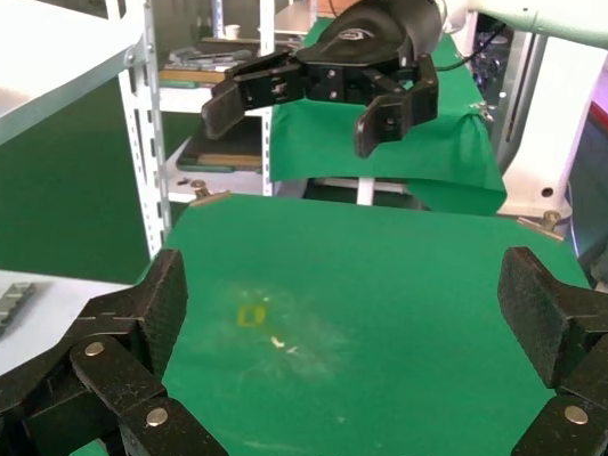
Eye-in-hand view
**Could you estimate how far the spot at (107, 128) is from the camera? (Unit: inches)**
approx. 117.4 inches

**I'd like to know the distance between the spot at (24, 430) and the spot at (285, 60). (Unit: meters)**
approx. 0.313 meters

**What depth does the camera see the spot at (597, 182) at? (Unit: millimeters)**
approx. 2759 millimeters

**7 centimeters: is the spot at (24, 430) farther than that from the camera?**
yes

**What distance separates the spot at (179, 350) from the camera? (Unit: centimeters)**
approx. 53.5 centimeters

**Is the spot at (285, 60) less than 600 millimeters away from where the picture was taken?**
yes

